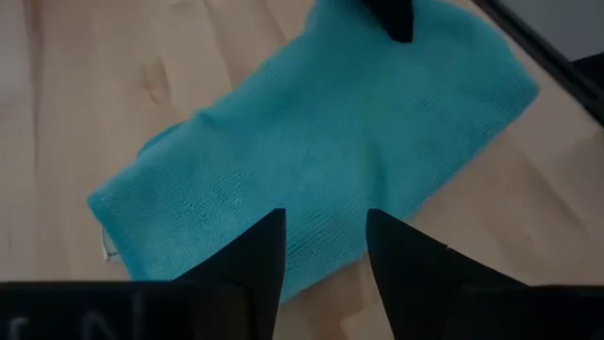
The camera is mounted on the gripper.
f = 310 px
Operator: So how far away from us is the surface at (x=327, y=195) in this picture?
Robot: 0.152 meters
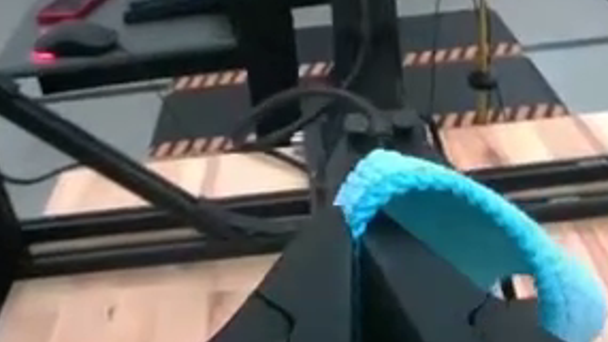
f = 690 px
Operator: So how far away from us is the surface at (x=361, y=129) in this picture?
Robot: 0.413 meters
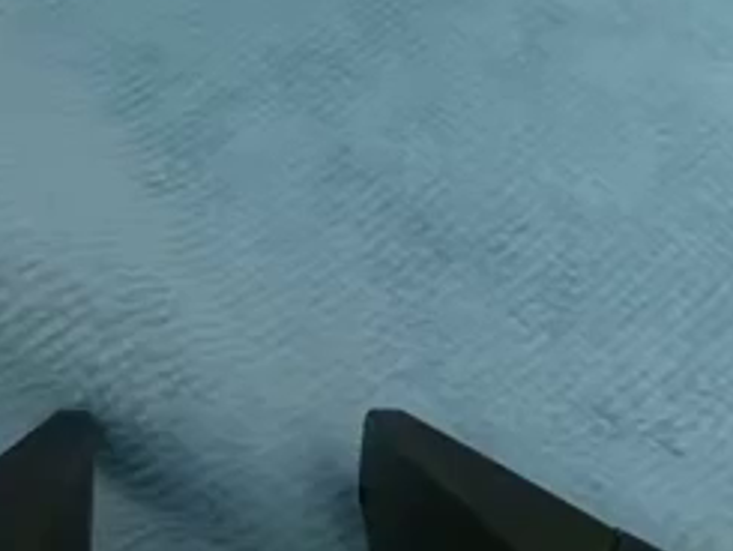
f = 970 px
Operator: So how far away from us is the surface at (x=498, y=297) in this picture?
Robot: 0.134 meters
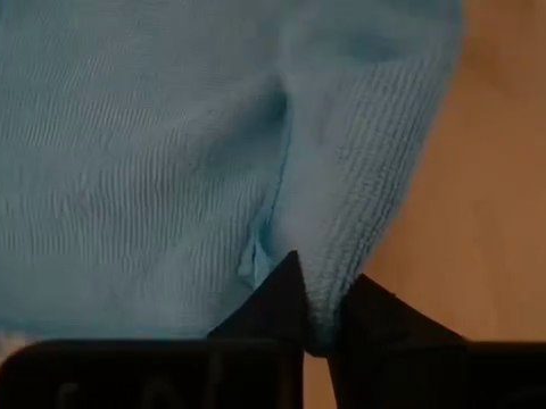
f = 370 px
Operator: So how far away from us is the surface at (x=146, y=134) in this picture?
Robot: 0.149 meters
